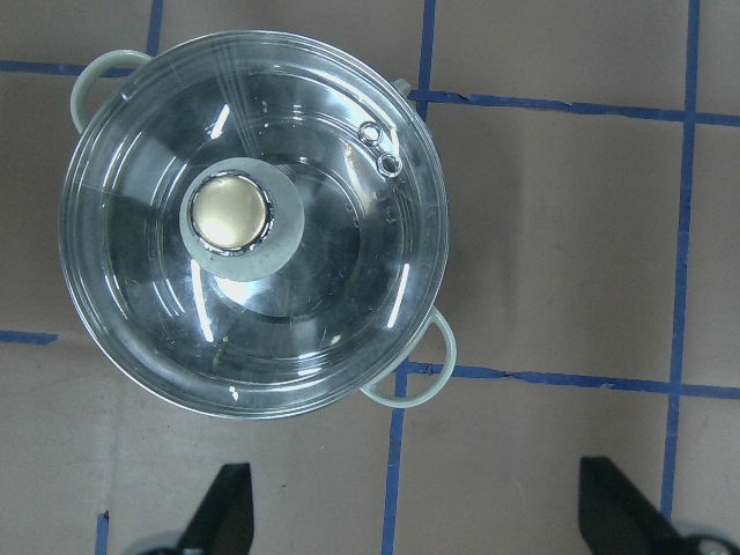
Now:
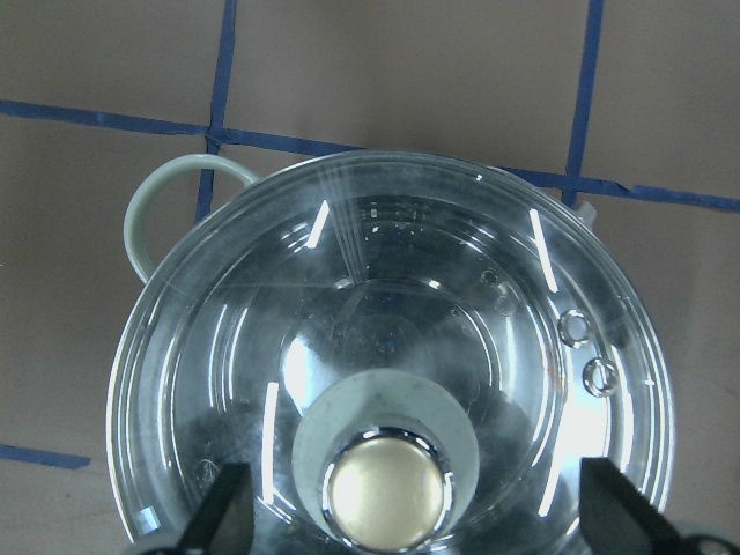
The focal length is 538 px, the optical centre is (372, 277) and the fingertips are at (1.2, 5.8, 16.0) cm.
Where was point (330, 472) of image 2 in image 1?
[195, 198]
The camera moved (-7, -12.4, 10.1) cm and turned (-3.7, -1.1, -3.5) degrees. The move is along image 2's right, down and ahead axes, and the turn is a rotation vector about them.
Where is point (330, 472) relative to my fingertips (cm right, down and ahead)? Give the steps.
In image 1: (195, 198)
Lens distortion: small
Without the rotation = (195, 198) rotated by (3.7, 1.1, 3.5) degrees = (211, 152)
Disparity in y = 152 - 472 = -320 px
Pixels from centre = 152 - 277 = -125 px
Depth = (focal length × move down - pixels from centre × move ahead) / disparity = (538 × (-12.4) - (-125) × 10.1) / (-320) = (-6671.2 - (-1262.5)) / (-320) = -5408.7 / (-320) = 16.9 cm
Right of the camera = (x - centre x) × depth / focal length = (330 - 372) × 16.9 / 538 = -1.3 cm
Down from the camera = (y - centre y) × depth / focal length = (472 - 277) × 16.9 / 538 = 6.1 cm
Offset = (right, down, depth) - fingertips = (-1.3, 6.1, 16.9) - (1.2, 5.8, 16.0) = (-2.5, 0.3, 0.9) cm
Is that point where the fingertips would close? maybe
